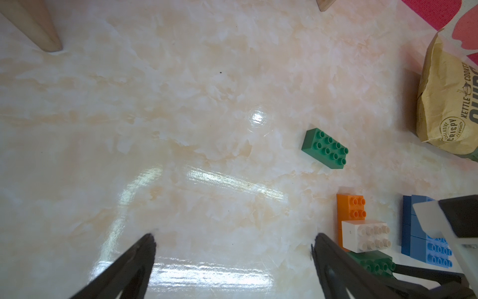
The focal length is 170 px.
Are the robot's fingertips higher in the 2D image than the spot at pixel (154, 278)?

Yes

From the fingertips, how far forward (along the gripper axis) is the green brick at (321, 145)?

14.5 cm

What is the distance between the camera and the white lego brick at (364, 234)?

22.0 cm

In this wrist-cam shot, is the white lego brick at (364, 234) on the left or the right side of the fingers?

Right

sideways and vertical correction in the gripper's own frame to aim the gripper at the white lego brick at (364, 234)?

Right: 16.8 cm; down: 10.7 cm

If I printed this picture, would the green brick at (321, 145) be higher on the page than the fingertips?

Yes

